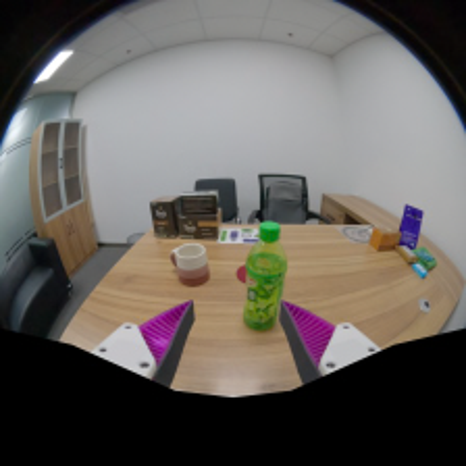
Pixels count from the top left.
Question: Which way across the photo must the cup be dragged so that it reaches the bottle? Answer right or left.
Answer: Right

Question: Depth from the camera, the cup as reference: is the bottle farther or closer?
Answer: Closer

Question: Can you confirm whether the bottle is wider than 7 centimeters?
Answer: No

